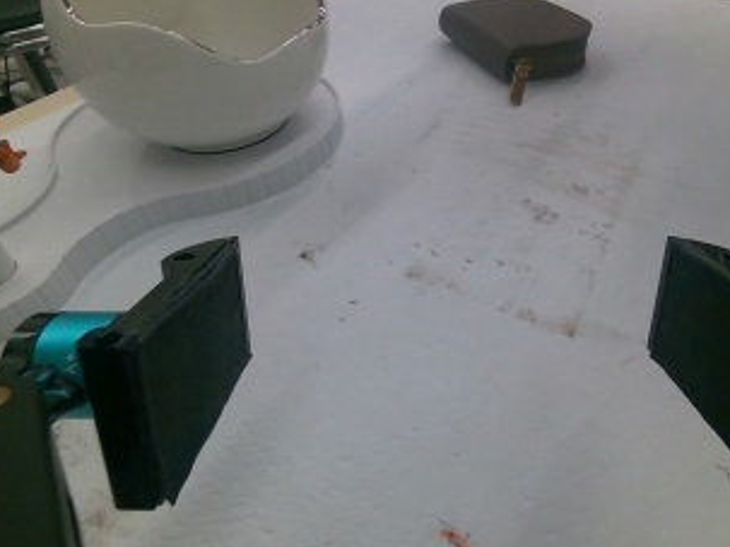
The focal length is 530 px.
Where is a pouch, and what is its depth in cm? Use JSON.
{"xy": [516, 32], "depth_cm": 36.9}
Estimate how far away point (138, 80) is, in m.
0.228
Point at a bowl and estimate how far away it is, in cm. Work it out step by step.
Position in the image: (193, 54)
Opposite edges: (59, 61), (324, 61)
Apparent span = 324 − 59 = 265 px
Real span ≈ 12.2 cm
Distance from the camera = focal length × real span / apparent span = 530 × 12.2 / 265 = 24.4 cm
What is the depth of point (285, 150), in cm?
28.8
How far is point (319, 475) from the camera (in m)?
0.163
